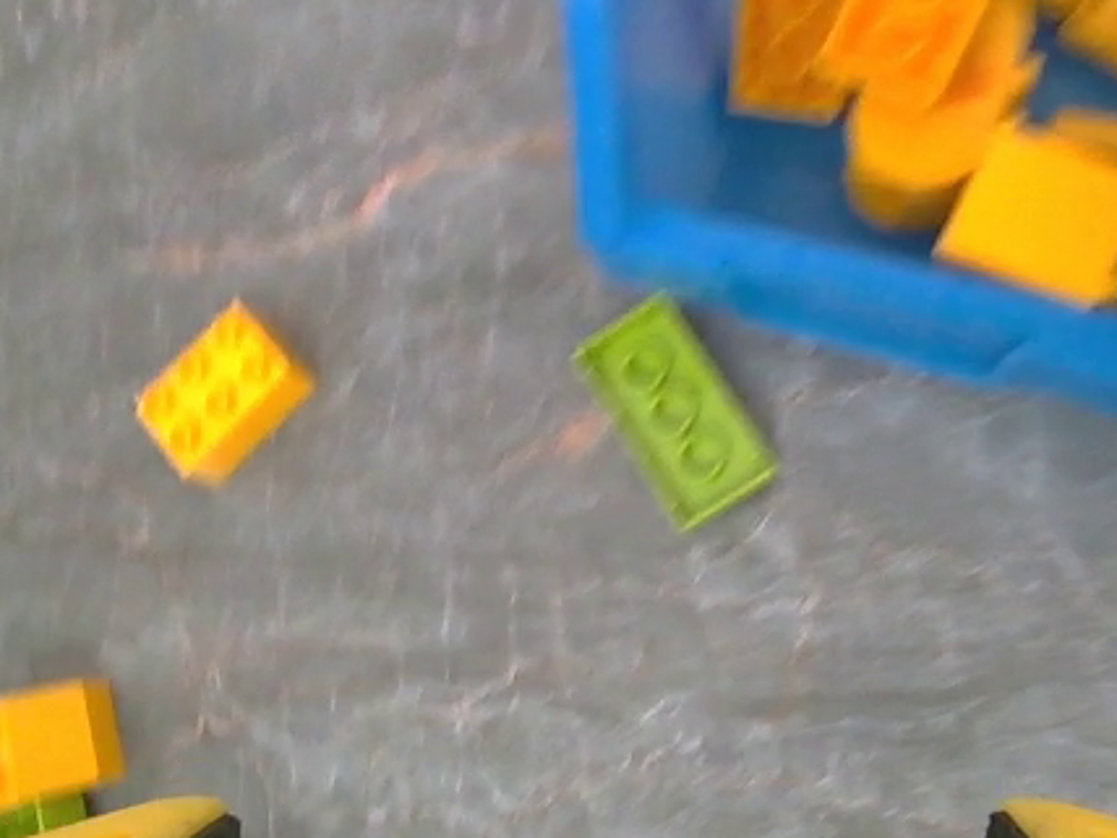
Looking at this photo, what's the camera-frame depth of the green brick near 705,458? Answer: 29.5 cm
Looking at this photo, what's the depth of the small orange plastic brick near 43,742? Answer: 31.3 cm
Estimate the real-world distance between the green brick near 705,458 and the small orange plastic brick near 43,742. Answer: 22.2 cm
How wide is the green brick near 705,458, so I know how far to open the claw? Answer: 3.3 cm
